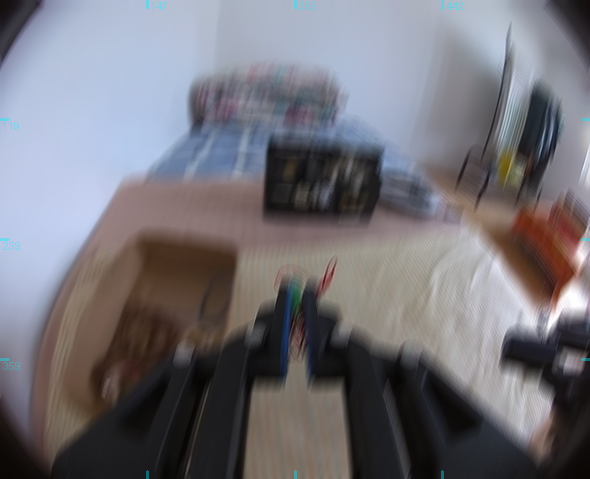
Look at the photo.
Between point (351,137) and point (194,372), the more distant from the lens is point (351,137).
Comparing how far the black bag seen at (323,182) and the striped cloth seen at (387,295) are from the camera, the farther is the black bag.
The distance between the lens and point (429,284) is 34.2 cm.
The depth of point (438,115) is 149.8 cm.
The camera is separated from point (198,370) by 6.3 cm.
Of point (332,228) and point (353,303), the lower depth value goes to point (353,303).
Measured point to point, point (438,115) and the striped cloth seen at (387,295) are 195.7 cm apart.
